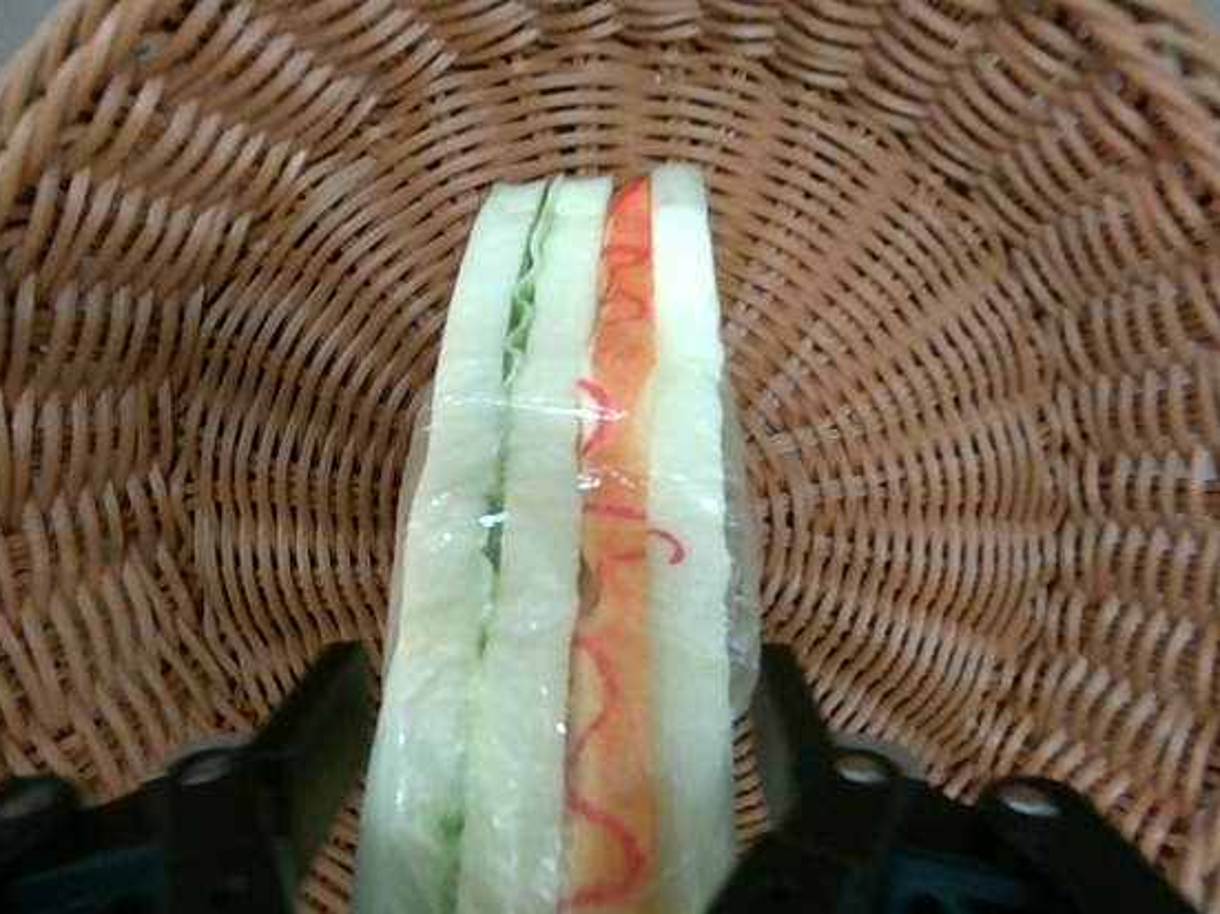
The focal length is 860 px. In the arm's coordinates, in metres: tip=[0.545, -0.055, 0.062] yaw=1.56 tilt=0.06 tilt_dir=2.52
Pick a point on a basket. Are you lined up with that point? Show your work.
Basket: pixel (1024, 302)
Going straight down, the gripper lands at: (566, 675)
Gap right in the picture ≈ 0.112 m
Gap up in the picture ≈ 0.069 m
Picture right, in the arm's axes = (cos(yaw), sin(yaw)) = (cos(1.56), sin(1.56)) = (0.011, 1.000)
Picture up, in the arm's axes = (-sin(yaw), cos(yaw)) = (-1.000, 0.011)
Move = gap right · picture right + gap up · picture up = 0.112 · (0.011, 1.000) + 0.069 · (-1.000, 0.011) = (-0.068, 0.113) m
New position = tip + move = (0.545, -0.055) + (-0.068, 0.113) = (0.477, 0.058) m
Length of the move = √((-0.068)² + 0.113²) = 0.132 m
Lined up (within 0.02 m)? 0.132 ≥ 0.02, so no
